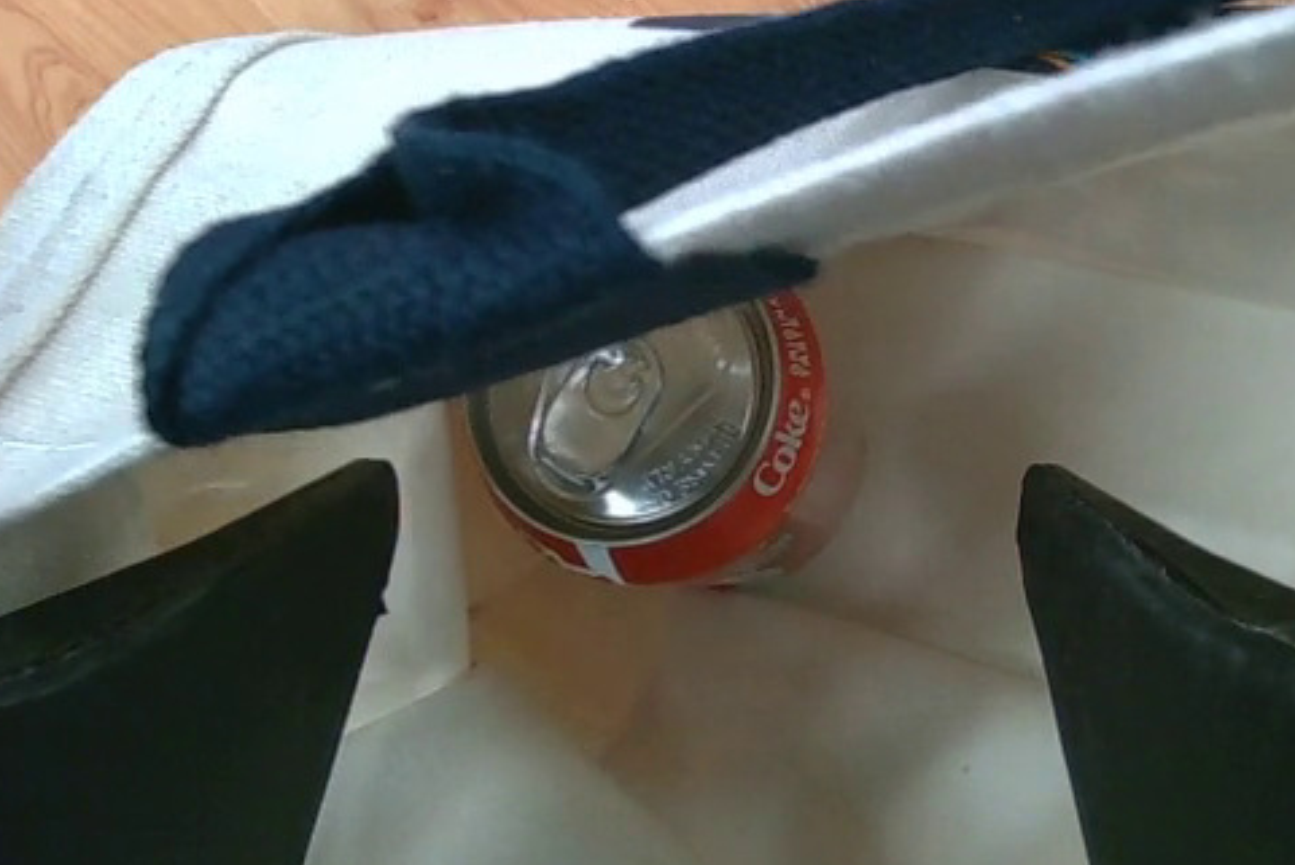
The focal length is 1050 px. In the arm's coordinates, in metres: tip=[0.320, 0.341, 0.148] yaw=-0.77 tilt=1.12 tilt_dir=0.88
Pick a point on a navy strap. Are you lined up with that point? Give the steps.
Navy strap: at (467, 265)
Where the gripper would land if lowered vertically: (703, 491)
Offset right in the picture ≈ 0.004 m
Offset up in the picture ≈ 0.003 m
Picture right, in the arm's axes = (cos(yaw), sin(yaw)) = (cos(-0.77), sin(-0.77)) = (0.718, -0.696)
Picture up, in the arm's axes = (-sin(yaw), cos(yaw)) = (0.696, 0.718)
Move = offset right · picture right + offset up · picture up = 0.004 · (0.718, -0.696) + 0.003 · (0.696, 0.718) = (0.005, -0.001) m
New position = tip + move = (0.320, 0.341) + (0.005, -0.001) = (0.325, 0.340) m
Distance to move = √(0.005² + (-0.001)²) = 0.005 m
Lined up (within 0.02 m)? 0.005 < 0.02, so yes
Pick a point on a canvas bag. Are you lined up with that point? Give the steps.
Canvas bag: at (790, 793)
Where the gripper would land if lowered vertically: (703, 491)
Offset right in the picture ≈ -0.004 m
Offset up in the picture ≈ -0.060 m
Picture right, in the arm's axes = (cos(yaw), sin(yaw)) = (cos(-0.77), sin(-0.77)) = (0.718, -0.696)
Picture up, in the arm's axes = (-sin(yaw), cos(yaw)) = (0.696, 0.718)
Move = offset right · picture right + offset up · picture up = -0.004 · (0.718, -0.696) + (-0.060) · (0.696, 0.718) = (-0.045, -0.040) m
New position = tip + move = (0.320, 0.341) + (-0.045, -0.040) = (0.275, 0.301) m
Distance to move = √((-0.045)² + (-0.040)²) = 0.060 m
Lined up (within 0.02 m)? 0.060 ≥ 0.02, so no
